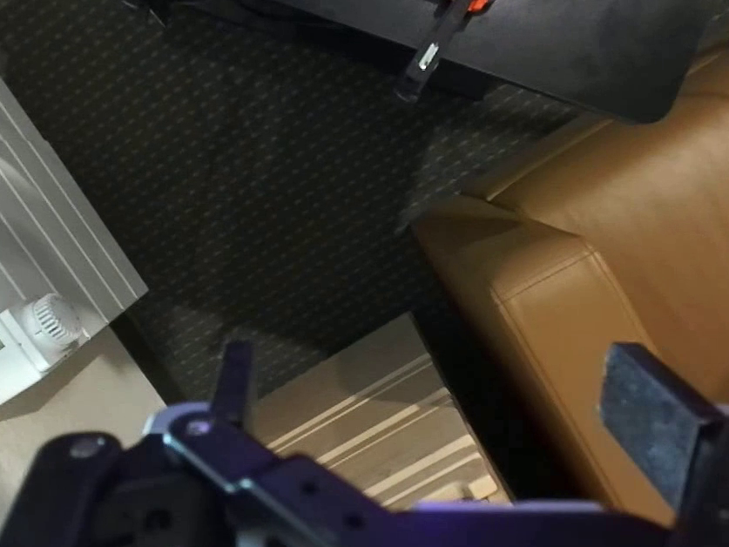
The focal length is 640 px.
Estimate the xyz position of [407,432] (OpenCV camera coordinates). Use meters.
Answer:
(0.051, 0.193, 0.775)

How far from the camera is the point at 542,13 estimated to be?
0.669 m

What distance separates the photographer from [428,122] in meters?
1.275

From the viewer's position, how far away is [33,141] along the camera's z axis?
104.6cm

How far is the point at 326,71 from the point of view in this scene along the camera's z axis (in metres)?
1.248

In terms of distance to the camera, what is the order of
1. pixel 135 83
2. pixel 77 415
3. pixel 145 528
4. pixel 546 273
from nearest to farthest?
pixel 145 528 → pixel 546 273 → pixel 77 415 → pixel 135 83

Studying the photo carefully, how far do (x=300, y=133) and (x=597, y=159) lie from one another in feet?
2.039

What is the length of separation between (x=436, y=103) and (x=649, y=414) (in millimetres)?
1186

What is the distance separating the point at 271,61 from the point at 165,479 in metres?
1.226

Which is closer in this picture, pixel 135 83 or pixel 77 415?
pixel 77 415

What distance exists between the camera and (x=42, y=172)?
3.294ft

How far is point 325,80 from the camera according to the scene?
4.106 feet

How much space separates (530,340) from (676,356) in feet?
1.129

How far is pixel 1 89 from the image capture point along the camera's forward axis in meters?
1.049

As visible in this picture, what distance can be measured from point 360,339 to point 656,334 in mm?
642

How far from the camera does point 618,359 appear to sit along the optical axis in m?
0.159

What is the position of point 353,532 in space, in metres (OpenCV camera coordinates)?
(-0.002, 0.033, 0.082)

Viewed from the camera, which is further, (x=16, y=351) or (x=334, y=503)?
(x=16, y=351)

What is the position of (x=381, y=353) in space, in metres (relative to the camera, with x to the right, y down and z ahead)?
(0.027, 0.139, 1.111)

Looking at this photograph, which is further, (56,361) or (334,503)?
(56,361)

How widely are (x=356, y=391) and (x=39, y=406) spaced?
1.542ft

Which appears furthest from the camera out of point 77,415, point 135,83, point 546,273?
point 135,83

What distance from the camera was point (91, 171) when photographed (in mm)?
1271
